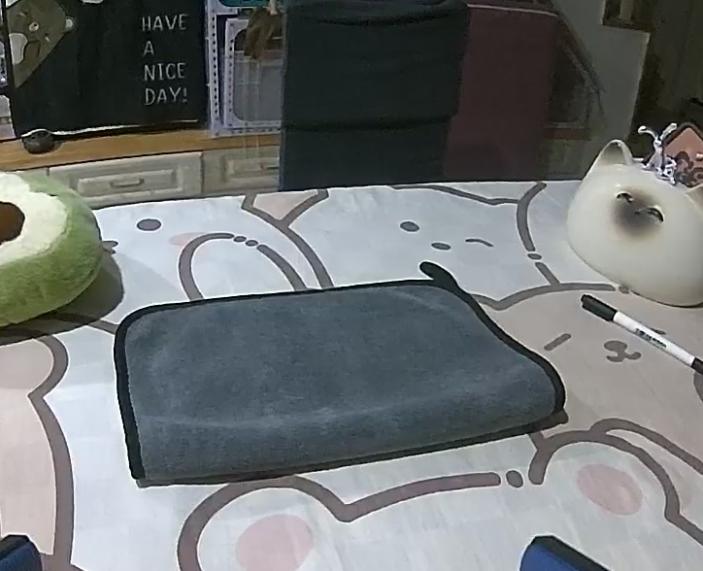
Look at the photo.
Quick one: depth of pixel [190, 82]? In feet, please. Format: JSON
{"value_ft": 7.3}
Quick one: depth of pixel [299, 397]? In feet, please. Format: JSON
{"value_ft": 1.6}
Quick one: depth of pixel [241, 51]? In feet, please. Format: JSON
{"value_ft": 7.1}
